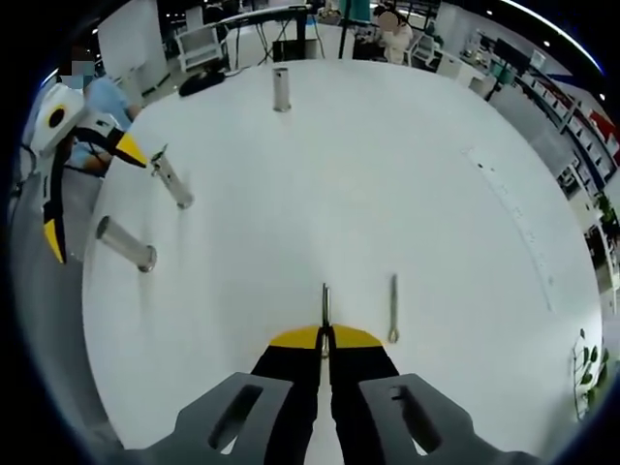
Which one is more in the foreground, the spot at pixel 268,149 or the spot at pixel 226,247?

the spot at pixel 226,247

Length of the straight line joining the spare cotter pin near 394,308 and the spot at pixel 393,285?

0.018 metres

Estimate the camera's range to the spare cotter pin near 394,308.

0.139 metres

